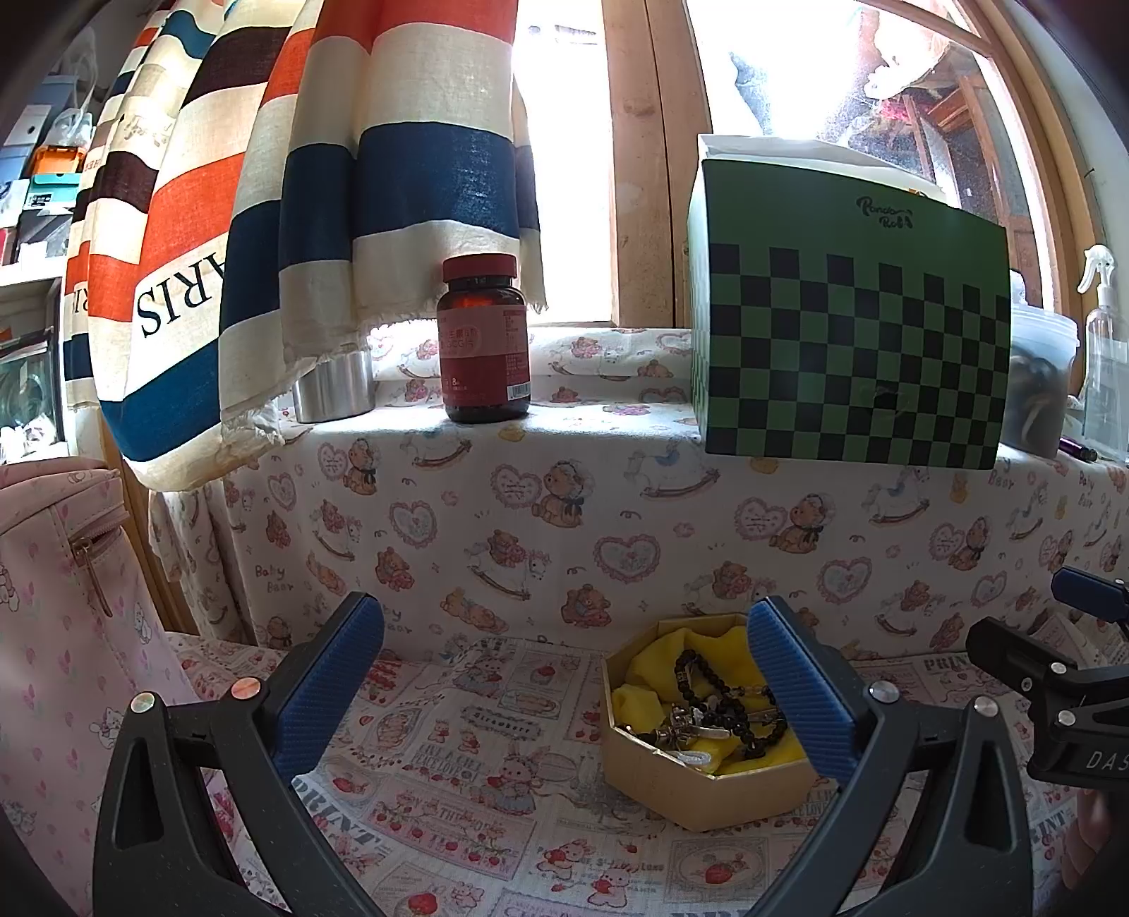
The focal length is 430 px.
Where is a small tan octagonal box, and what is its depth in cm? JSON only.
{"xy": [696, 800], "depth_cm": 12.6}
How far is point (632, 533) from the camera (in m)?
0.230
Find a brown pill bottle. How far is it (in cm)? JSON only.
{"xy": [480, 313], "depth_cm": 23.4}
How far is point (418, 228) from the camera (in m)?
0.203
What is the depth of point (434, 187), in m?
0.192
